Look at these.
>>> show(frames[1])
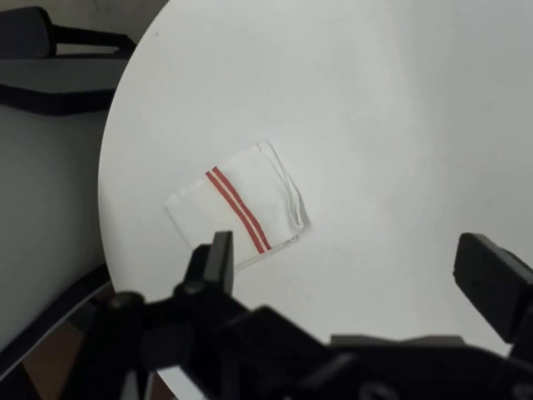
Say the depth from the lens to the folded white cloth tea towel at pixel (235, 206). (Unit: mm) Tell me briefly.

Roughly 584 mm from the viewpoint.

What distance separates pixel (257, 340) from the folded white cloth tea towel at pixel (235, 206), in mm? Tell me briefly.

Estimated: 498 mm.

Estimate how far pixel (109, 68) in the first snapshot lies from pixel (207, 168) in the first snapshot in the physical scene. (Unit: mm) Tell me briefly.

Estimated: 367 mm.

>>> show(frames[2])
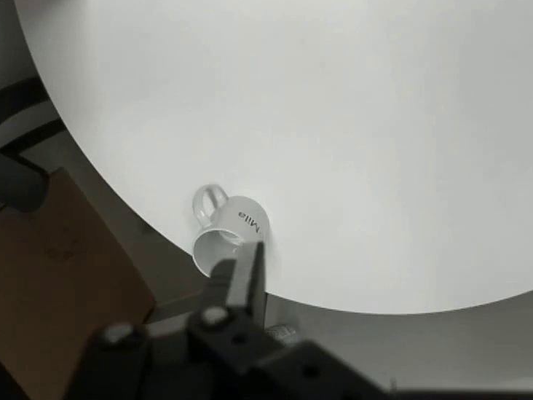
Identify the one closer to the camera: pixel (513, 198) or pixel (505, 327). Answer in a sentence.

Pixel (513, 198) is the nearer one.

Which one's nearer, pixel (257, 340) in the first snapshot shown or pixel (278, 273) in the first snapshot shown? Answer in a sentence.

Pixel (257, 340) in the first snapshot shown is in front.

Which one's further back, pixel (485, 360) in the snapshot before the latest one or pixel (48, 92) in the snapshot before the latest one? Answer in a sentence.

My answer is pixel (48, 92) in the snapshot before the latest one.

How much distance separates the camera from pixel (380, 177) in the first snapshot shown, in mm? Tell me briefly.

Roughly 506 mm from the viewpoint.

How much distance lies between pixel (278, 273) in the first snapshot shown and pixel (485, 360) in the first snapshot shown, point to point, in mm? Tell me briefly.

Estimated: 515 mm.

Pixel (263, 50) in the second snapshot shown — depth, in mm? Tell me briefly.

650 mm from the camera.

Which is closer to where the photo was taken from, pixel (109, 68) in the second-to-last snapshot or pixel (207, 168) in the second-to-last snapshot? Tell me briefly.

Looks like pixel (207, 168) in the second-to-last snapshot.

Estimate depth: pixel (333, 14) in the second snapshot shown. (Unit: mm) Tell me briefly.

Somewhere near 612 mm.

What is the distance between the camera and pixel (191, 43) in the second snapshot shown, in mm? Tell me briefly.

Looks like 667 mm.

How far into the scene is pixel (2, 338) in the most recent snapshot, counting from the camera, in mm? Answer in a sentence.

It's about 1321 mm away.

